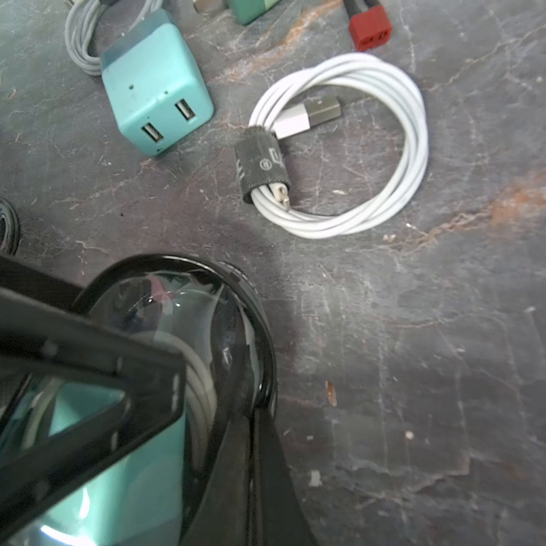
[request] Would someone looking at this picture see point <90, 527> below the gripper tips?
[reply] yes
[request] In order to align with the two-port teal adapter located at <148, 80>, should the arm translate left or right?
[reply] left
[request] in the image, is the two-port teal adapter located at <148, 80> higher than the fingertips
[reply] yes
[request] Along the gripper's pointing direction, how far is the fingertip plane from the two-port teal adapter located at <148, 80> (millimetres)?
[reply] 86
